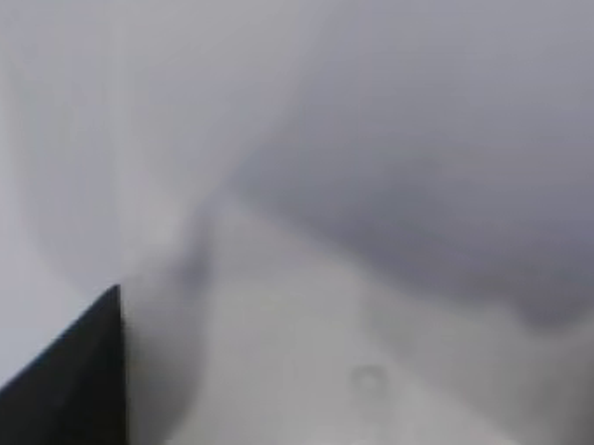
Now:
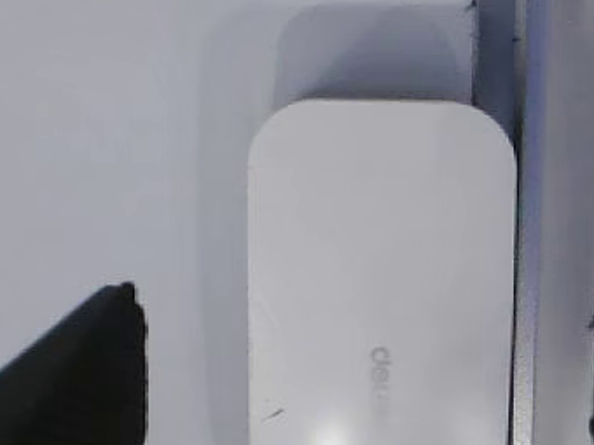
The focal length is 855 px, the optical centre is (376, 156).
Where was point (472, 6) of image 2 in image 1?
out of view
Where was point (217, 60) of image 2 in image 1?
out of view
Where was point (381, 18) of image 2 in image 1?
out of view
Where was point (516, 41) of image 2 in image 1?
out of view
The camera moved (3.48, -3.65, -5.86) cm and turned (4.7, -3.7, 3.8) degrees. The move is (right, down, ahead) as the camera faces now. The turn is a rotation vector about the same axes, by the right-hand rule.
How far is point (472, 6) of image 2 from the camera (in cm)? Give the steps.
Match in image 1: out of view, so can't triangulate
Depth by eye ≈ 21.5 cm
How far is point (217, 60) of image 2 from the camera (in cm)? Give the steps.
Match in image 1: out of view, so can't triangulate
Depth by eye ≈ 21.7 cm
